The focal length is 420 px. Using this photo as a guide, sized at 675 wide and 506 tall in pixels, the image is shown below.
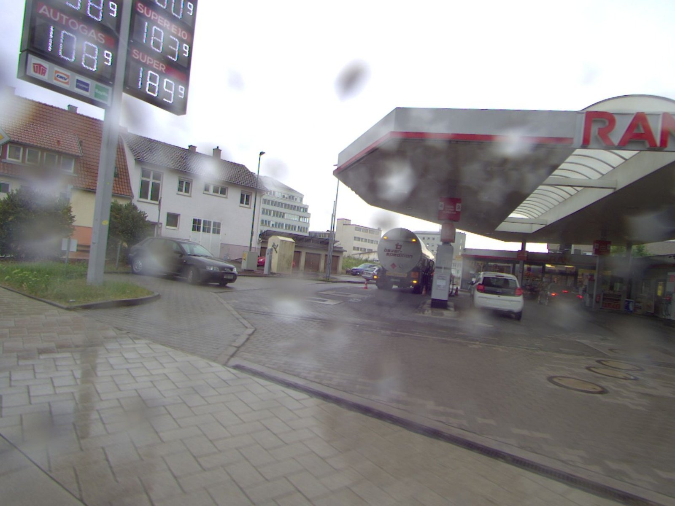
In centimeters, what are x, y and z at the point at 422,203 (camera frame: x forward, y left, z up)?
(2130, -436, 245)

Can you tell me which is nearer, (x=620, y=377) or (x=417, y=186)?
(x=620, y=377)

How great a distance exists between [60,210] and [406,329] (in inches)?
491

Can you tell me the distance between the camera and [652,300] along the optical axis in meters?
25.8

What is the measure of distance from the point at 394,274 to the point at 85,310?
16664 mm

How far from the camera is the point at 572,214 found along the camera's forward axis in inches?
770

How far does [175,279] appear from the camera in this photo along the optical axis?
15634mm

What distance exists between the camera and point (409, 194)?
1912 centimetres

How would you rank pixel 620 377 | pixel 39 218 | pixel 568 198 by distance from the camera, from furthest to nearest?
1. pixel 568 198
2. pixel 39 218
3. pixel 620 377

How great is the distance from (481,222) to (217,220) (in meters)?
23.1

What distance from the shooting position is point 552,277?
3352 centimetres

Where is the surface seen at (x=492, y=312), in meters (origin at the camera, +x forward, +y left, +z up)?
(15.29, -5.80, -2.14)

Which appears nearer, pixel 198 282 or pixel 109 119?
pixel 109 119

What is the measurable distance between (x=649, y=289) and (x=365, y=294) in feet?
71.0

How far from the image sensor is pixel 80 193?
3039cm

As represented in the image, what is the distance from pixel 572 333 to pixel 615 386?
609 cm

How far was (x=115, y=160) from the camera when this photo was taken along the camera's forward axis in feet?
31.4

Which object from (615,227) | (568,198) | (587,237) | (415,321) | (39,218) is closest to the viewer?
(415,321)

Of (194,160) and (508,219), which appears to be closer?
(508,219)

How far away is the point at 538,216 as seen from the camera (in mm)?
27418

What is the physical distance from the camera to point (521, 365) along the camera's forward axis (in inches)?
271

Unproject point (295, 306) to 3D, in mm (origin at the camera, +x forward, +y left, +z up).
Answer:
(11468, 1134, -1413)

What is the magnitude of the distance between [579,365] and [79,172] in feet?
111
